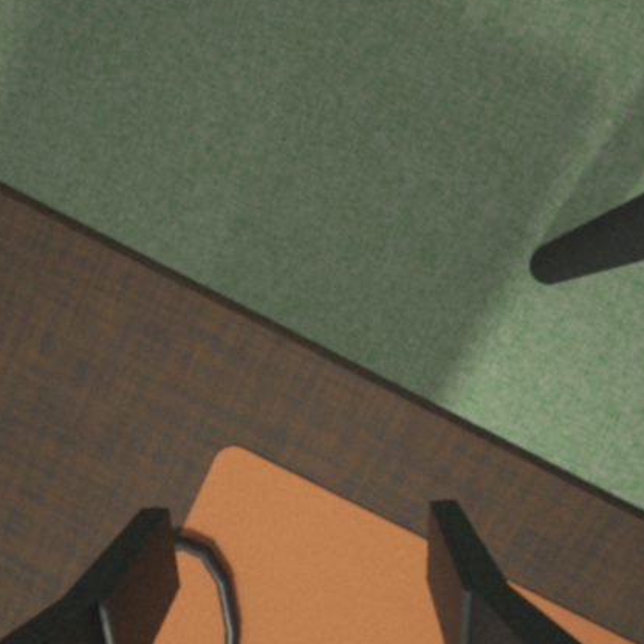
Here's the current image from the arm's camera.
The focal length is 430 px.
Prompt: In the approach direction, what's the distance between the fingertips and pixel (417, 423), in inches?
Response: approx. 2.9in

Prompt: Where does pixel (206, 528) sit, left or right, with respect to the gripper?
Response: left

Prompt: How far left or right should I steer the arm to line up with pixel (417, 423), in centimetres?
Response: right by 4.2cm

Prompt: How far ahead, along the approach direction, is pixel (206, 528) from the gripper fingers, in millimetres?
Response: approx. 72mm

